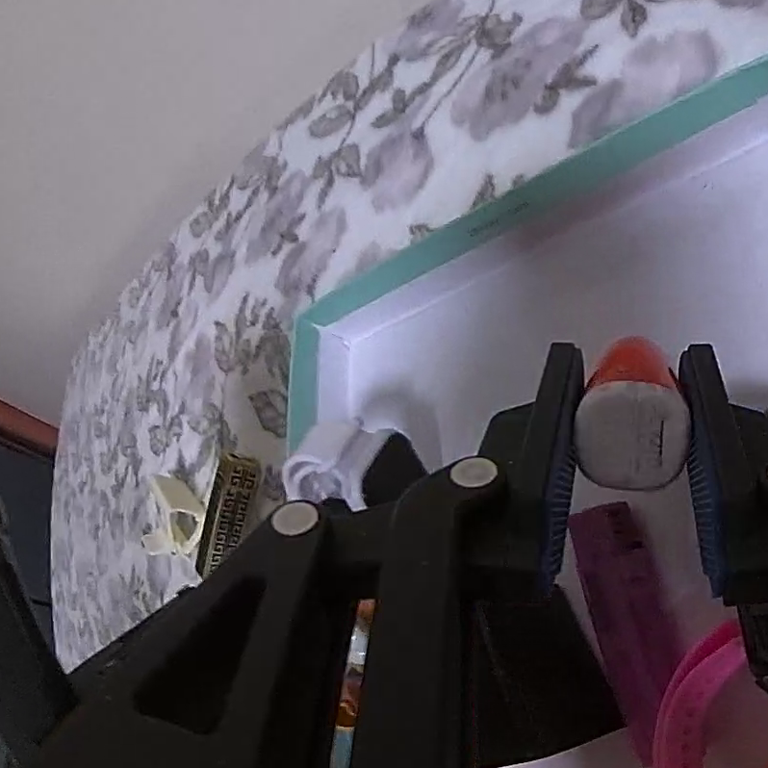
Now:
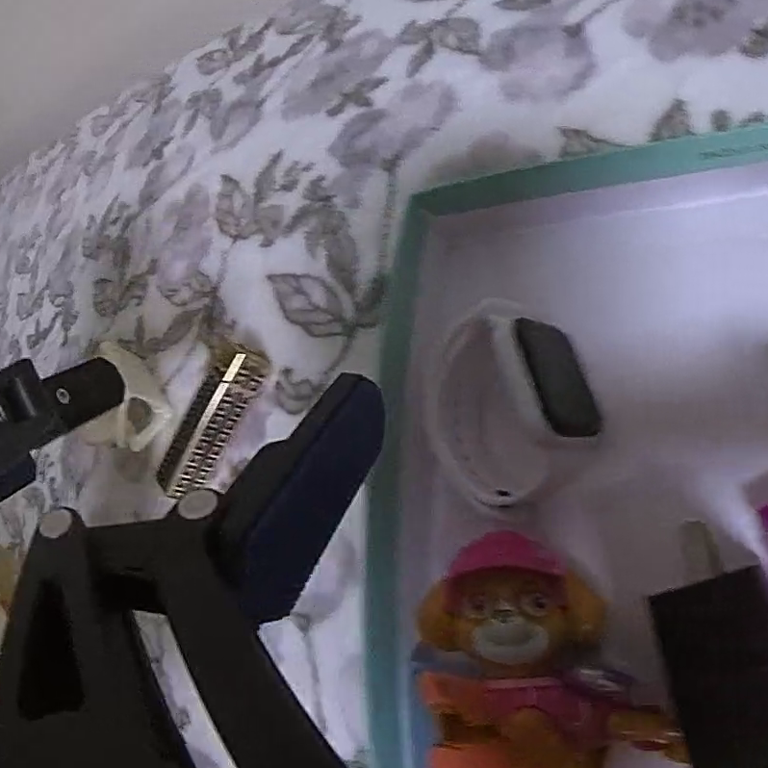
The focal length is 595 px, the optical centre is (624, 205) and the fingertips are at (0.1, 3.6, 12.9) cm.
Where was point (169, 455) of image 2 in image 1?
[200, 552]
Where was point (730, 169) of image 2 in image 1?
[508, 233]
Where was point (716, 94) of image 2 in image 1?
[517, 160]
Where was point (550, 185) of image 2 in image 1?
[388, 281]
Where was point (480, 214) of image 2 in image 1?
[352, 318]
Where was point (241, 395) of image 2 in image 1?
[240, 493]
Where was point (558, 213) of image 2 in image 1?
[404, 304]
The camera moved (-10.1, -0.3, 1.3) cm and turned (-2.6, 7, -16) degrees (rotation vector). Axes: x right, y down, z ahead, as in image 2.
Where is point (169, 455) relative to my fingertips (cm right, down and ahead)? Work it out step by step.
Match in image 1: (200, 552)
Lens distortion: too large to triangulate
Estimated depth ≈ 17.8 cm
Right of the camera ≈ -19.1 cm
Down from the camera ≈ 10.5 cm
From the fingertips = (right, down, depth) - fingertips = (-19.1, 10.5, 17.8) - (0.1, 3.6, 12.9) = (-19.2, 6.9, 4.9) cm
Between the fingers? no
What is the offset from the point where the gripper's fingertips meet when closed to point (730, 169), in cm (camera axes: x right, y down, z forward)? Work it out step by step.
Match in image 1: (508, 233)
Lens distortion: small
Without the rotation = (508, 233) rotated by (2.6, -7, 16) degrees = (432, 162)
Parallax in x = 432 - 730 = -298 px
Pixels from centre = 432 - 624 = -192 px
Depth = (focal length · move right - pixels from centre · move ahead) / parallax = (595 · (-10.1) - (-192) · 1.3) / (-298) = (-6009.5 - (-249.6)) / (-298) = -5759.9 / (-298) = 19.3 cm
Right of the camera = (x - centre x) · depth / focal length = (730 - 624) · 19.3 / 595 = 3.4 cm
Down from the camera = (y - centre y) · depth / focal length = (169 - 205) · 19.3 / 595 = -1.2 cm
From the fingertips = (right, down, depth) - fingertips = (3.4, -1.2, 19.3) - (0.1, 3.6, 12.9) = (3.3, -4.8, 6.4) cm
Between the fingers? no
